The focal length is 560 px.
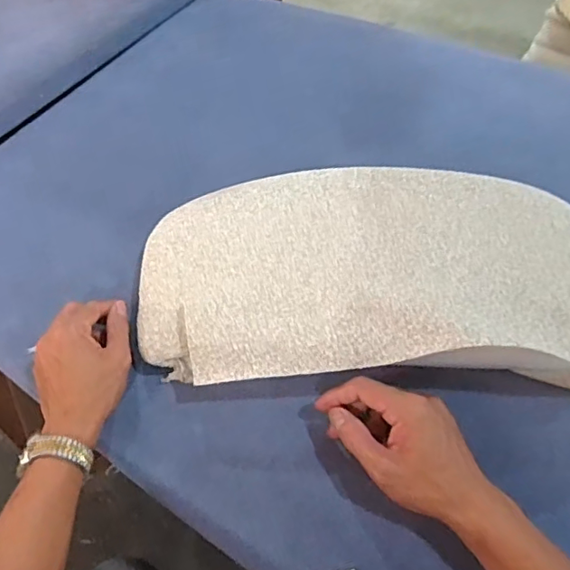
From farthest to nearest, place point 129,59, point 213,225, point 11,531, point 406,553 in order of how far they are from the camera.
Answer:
point 129,59 → point 213,225 → point 406,553 → point 11,531

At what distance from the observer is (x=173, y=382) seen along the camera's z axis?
1.653ft

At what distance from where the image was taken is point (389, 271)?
50.3cm

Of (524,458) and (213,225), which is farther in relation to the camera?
(213,225)

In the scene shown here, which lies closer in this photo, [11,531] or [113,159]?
[11,531]

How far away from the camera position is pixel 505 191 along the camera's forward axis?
0.590m

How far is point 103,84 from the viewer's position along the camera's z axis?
0.766 metres

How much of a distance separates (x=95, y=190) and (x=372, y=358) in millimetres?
392

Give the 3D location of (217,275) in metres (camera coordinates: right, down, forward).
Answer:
(-0.064, -0.008, 0.507)

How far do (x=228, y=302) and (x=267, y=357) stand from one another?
60 mm

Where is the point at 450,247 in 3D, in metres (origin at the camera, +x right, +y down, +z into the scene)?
(0.145, -0.034, 0.530)

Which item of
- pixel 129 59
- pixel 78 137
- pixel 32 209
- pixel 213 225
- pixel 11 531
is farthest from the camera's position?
pixel 129 59

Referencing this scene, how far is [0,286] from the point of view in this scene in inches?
22.14

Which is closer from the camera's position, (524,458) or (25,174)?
(524,458)

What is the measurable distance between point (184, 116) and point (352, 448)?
0.503 meters

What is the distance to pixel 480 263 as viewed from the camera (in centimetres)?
52.2

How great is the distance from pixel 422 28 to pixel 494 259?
2327mm

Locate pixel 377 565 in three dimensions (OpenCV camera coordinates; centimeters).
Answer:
(6.6, 20.8, 42.4)

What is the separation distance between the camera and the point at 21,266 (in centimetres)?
57.9

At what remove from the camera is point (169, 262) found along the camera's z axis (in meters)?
0.526

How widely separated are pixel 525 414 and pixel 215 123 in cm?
49.1

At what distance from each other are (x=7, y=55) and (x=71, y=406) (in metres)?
0.578

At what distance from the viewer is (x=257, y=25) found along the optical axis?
2.713 ft
